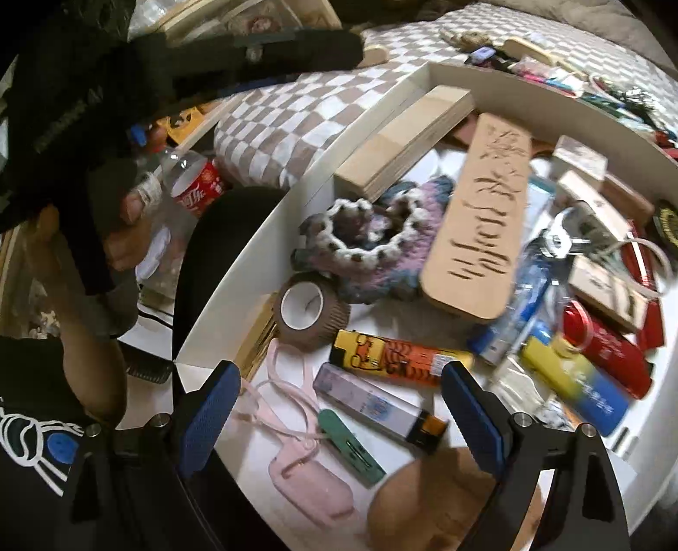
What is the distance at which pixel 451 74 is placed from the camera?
14.4 centimetres

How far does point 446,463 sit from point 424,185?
0.14 meters

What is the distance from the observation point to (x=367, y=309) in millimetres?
157

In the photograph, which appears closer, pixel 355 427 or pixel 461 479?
pixel 461 479

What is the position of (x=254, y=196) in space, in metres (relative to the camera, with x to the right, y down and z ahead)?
(-0.076, -0.072, 0.229)

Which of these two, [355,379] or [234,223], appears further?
[234,223]

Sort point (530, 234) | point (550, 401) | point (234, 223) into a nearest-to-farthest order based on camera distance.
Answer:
1. point (550, 401)
2. point (530, 234)
3. point (234, 223)

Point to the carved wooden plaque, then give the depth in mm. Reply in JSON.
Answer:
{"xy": [480, 213], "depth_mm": 119}

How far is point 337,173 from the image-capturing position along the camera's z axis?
15.8 centimetres

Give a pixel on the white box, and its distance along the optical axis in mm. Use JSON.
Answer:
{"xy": [235, 274], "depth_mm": 161}

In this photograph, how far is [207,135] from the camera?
43.2cm

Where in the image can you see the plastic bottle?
(195, 182)

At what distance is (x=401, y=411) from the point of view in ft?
0.38

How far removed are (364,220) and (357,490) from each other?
14.4cm

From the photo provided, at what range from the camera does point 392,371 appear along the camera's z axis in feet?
0.41

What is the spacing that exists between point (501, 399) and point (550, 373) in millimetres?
27

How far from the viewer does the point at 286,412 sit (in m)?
0.15

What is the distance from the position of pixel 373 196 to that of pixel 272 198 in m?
0.10

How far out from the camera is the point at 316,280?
15.4 cm

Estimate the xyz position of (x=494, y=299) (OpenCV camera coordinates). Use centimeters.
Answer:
(6.6, 0.9, 10.1)
